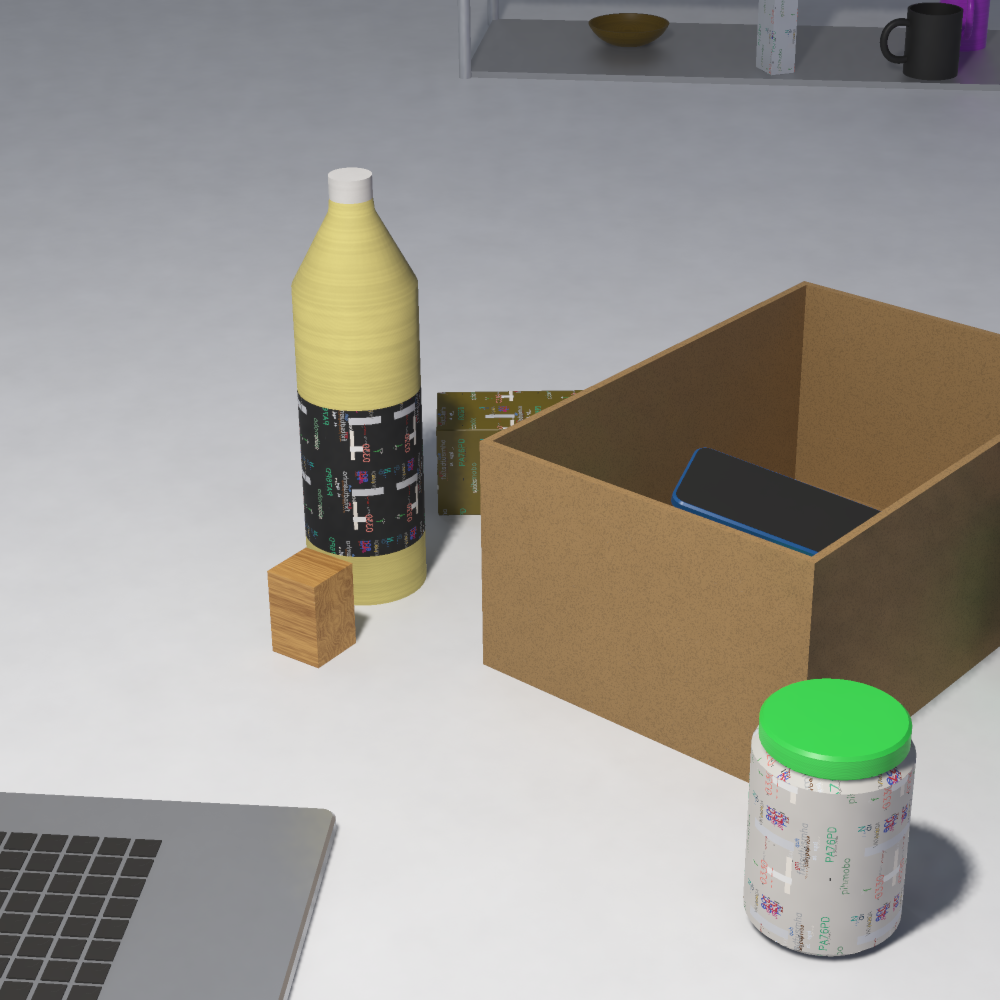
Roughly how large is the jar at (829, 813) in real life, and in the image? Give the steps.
True size ≈ 15.2 cm
Opposite edges: (822, 955), (837, 679)
Size in the image = √((837 - 822)² + (955 - 679)²) = 276 px
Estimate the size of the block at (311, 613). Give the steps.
True size ≈ 8.2 cm
Opposite edges: (308, 548), (314, 666)
Size in the image = √((314 - 308)² + (666 - 548)²) = 118 px
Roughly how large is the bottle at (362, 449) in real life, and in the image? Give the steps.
True size ≈ 31.7 cm
Opposite edges: (348, 168), (371, 604)
Size in the image = √((371 - 348)² + (604 - 168)²) = 437 px
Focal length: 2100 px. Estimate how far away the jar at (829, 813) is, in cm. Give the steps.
Distance from the camera = focal length · true size / size in the image = 2100 · 15.2 / 276 = 115.7 cm
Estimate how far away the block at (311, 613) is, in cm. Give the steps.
Distance from the camera = focal length · true size / size in the image = 2100 · 8.2 / 118 = 145.9 cm
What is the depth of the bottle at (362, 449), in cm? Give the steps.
Distance from the camera = focal length · true size / size in the image = 2100 · 31.7 / 437 = 152.3 cm
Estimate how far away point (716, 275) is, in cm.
211.8
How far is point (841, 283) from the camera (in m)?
2.094
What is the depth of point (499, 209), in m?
2.306
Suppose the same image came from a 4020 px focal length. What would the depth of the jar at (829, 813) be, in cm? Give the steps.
Distance from the camera = focal length · true size / size in the image = 4020 · 15.2 / 276 = 221.4 cm
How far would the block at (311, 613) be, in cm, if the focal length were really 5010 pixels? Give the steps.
Distance from the camera = focal length · true size / size in the image = 5010 · 8.2 / 118 = 348.2 cm
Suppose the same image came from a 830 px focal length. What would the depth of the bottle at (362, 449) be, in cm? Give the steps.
Distance from the camera = focal length · true size / size in the image = 830 · 31.7 / 437 = 60.2 cm
